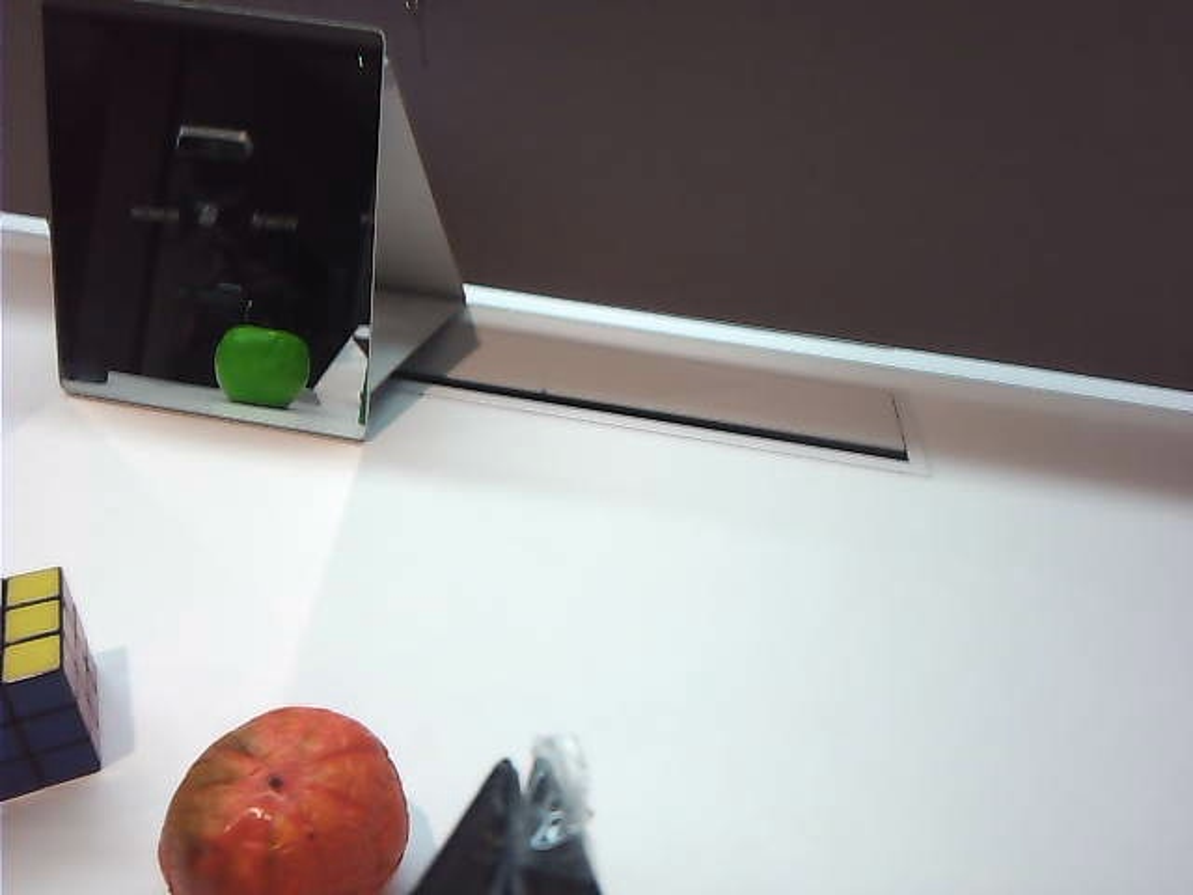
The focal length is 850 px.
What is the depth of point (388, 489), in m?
0.487
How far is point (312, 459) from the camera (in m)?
0.504
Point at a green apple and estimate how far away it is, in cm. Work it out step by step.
Location: (263, 364)
Opposite edges: (214, 359), (308, 372)
Size in the image = √((308 − 214)² + (372 − 359)²) = 95 px
Physical size ≈ 5.6 cm
Distance = focal length × physical size / size in the image = 850 × 5.6 / 95 = 50.1 cm
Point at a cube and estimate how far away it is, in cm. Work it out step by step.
Location: (47, 670)
Opposite edges: (50, 569), (50, 785)
Size in the image = 785 − 569 = 216 px
Physical size ≈ 8.0 cm
Distance = focal length × physical size / size in the image = 850 × 8.0 / 216 = 31.5 cm
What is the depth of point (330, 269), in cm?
49.4
